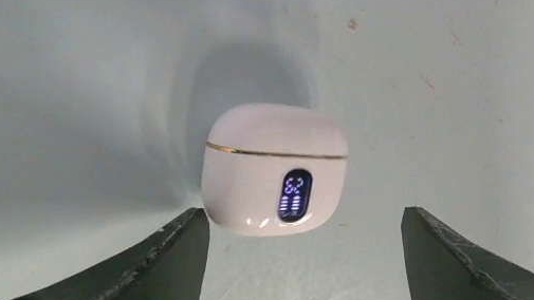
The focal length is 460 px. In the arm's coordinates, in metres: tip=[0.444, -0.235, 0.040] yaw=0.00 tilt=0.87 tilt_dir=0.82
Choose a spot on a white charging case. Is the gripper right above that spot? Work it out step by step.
White charging case: pixel (278, 146)
Spot straight below the gripper: (293, 214)
Gap right in the image: about -0.005 m
Gap up in the image: about 0.024 m
Image right, in the arm's axes = (cos(yaw), sin(yaw)) = (cos(0.00), sin(0.00)) = (1.000, 0.000)
Image up, in the arm's axes = (-sin(yaw), cos(yaw)) = (0.000, 1.000)
Move = gap right * image right + gap up * image up = -0.005 * (1.000, 0.000) + 0.024 * (0.000, 1.000) = (-0.005, 0.024) m
New position = tip + move = (0.444, -0.235) + (-0.005, 0.024) = (0.439, -0.211) m
Length of the move = sqrt((-0.005)^2 + 0.024^2) = 0.025 m
Lined up (within 0.02 m)? 0.025 >= 0.02, so no
